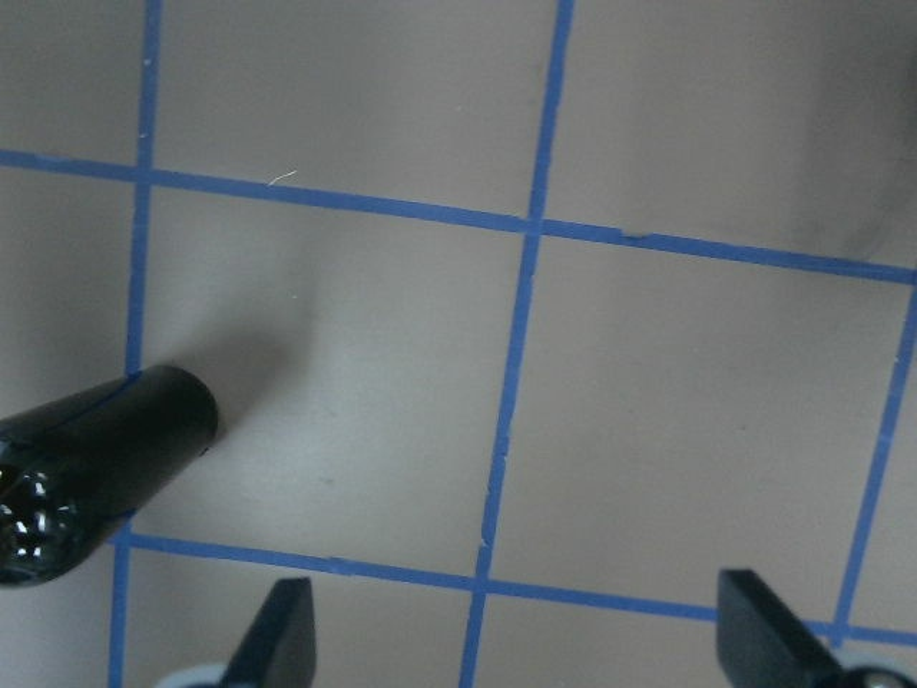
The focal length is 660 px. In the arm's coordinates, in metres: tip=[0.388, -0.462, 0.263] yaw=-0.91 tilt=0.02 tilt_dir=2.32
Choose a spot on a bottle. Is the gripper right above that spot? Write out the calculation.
Bottle: at (88, 457)
Where the gripper would land: (490, 396)
Offset right in the image ≈ -0.175 m
Offset up in the image ≈ 0.001 m
Image right, in the arm's axes = (cos(yaw), sin(yaw)) = (cos(-0.91), sin(-0.91)) = (0.614, -0.790)
Image up, in the arm's axes = (-sin(yaw), cos(yaw)) = (0.790, 0.614)
Move = offset right * image right + offset up * image up = -0.175 * (0.614, -0.790) + 0.001 * (0.790, 0.614) = (-0.107, 0.139) m
Goal = tip + move = (0.388, -0.462) + (-0.107, 0.139) = (0.281, -0.323) m
Length of the move = sqrt((-0.107)^2 + 0.139^2) = 0.175 m
Lined up (within 0.02 m)? 0.175 >= 0.02, so no
